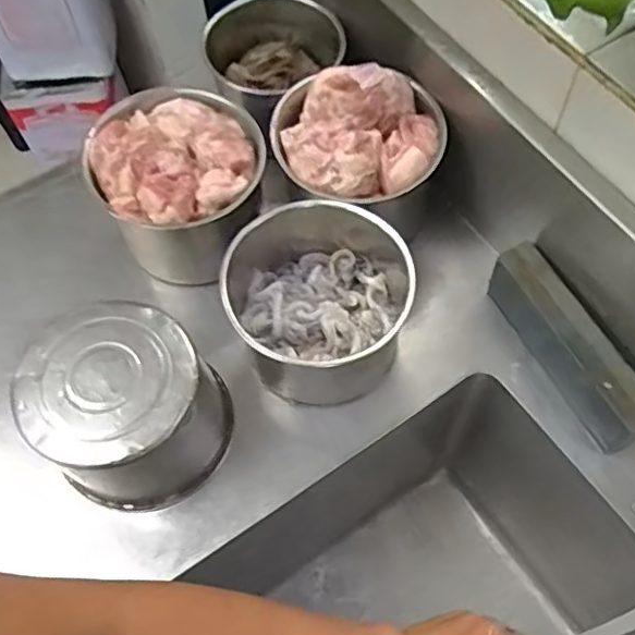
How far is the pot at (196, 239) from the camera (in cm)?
68.4
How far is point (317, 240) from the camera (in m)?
0.59
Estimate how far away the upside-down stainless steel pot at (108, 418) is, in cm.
59.8
